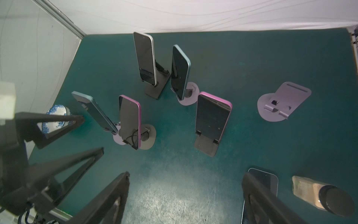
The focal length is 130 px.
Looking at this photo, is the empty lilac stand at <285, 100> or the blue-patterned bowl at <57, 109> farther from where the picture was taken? the blue-patterned bowl
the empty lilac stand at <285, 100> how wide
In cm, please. 7 centimeters
